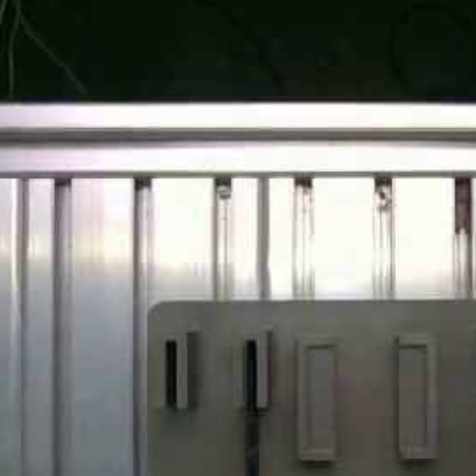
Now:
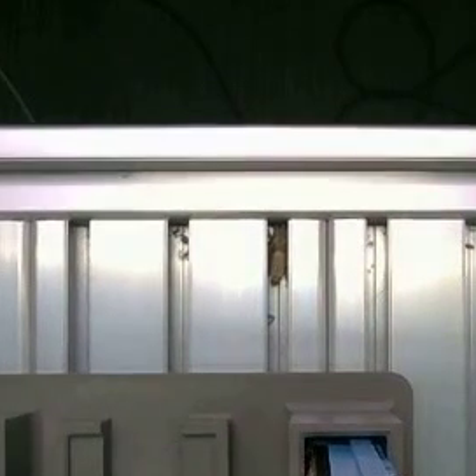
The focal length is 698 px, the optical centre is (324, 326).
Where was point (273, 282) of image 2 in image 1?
[456, 229]
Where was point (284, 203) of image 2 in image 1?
[469, 165]
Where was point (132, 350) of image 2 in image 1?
[346, 284]
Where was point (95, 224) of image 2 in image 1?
[317, 182]
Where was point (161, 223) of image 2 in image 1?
[371, 180]
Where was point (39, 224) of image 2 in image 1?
[270, 181]
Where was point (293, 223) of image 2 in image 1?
[475, 181]
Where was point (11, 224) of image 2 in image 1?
[249, 181]
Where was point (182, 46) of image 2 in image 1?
[242, 48]
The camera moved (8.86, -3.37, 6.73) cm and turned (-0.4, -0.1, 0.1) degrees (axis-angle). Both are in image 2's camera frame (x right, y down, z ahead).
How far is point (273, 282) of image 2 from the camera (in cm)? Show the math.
Match in image 1: (456, 229)
Lens distortion: small
With the camera's turn undone = (456, 229) rotated by (0.4, 0.1, -0.1) degrees = (457, 224)
Shift in x = 457 - 273 = 184 px
Pixels from centre = 457 - 324 = 133 px
Depth = (focal length * move right - pixels from centre * move ahead) / shift = (698 * 8.86 - 133 * 6.73) / 184 = (6184.28 - 895.09) / 184 = 5289.19 / 184 = 28.7 cm
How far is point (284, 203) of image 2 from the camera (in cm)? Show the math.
Match in image 1: (469, 165)
Lens distortion: small
With the camera's turn undone = (469, 165) rotated by (0.4, 0.1, -0.1) degrees = (470, 160)
Shift in x = 470 - 284 = 186 px
Pixels from centre = 470 - 324 = 146 px
Depth = (focal length * move right - pixels from centre * move ahead) / shift = (698 * 8.86 - 146 * 6.73) / 186 = (6184.28 - 982.58) / 186 = 5201.7 / 186 = 28.0 cm
